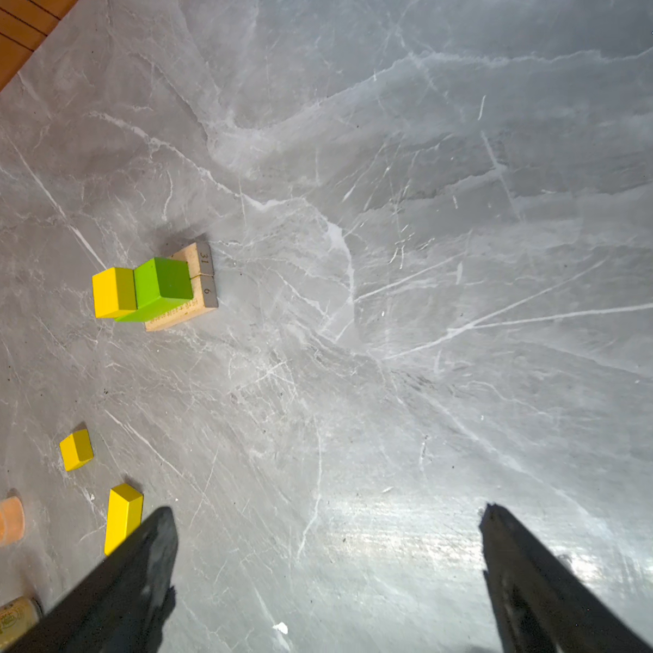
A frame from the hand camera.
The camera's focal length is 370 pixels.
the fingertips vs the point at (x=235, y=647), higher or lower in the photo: Higher.
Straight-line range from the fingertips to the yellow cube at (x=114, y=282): 24.0 cm.
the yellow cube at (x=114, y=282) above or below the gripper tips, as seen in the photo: Above.
